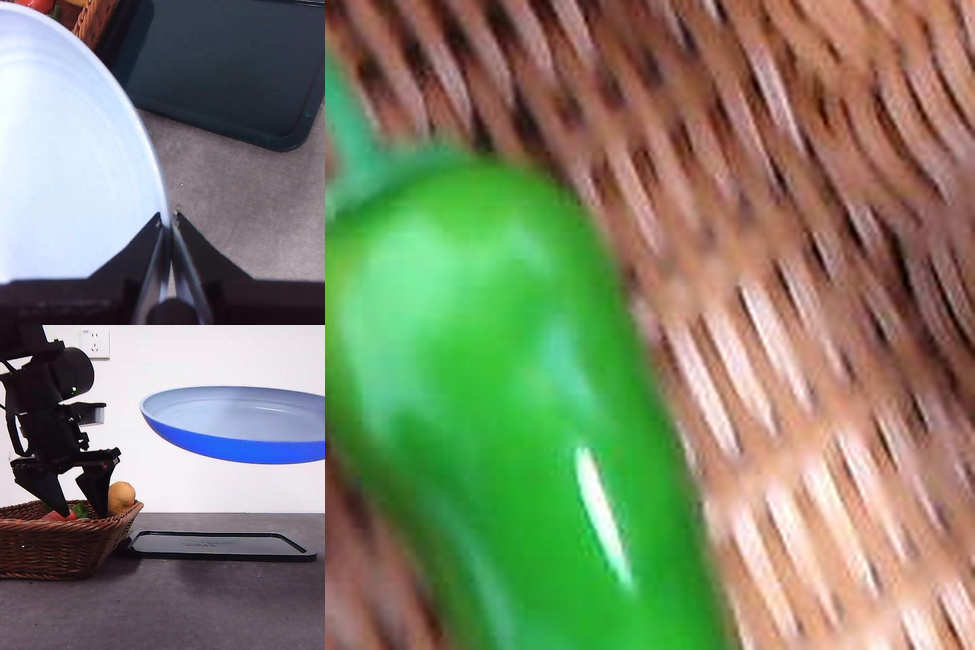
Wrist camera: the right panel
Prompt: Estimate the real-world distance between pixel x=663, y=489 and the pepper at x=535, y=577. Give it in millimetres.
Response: 15 mm or so.

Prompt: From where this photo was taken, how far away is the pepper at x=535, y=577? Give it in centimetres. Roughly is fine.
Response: The camera is 15 cm from the pepper at x=535, y=577.

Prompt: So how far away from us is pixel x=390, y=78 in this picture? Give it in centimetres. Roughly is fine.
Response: Somewhere near 18 cm.

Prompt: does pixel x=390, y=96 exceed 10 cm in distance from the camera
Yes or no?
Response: Yes.

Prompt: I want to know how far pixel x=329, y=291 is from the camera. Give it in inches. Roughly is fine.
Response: Depth: 6 in.

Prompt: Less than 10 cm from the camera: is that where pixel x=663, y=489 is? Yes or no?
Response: No.

